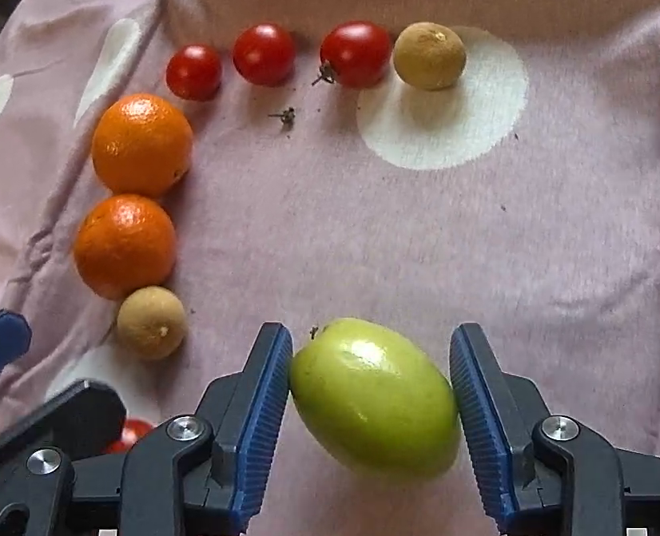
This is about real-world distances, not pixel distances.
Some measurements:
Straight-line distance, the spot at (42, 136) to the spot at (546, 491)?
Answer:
Roughly 0.325 metres
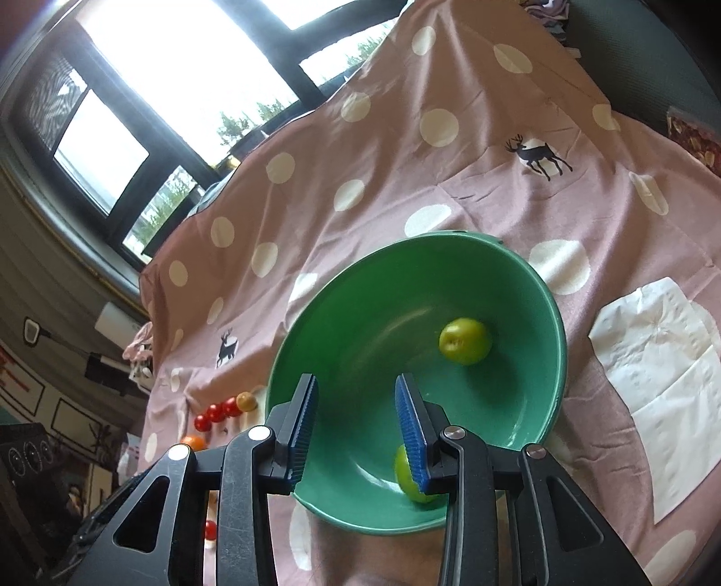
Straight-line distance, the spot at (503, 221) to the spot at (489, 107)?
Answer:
Roughly 0.210 metres
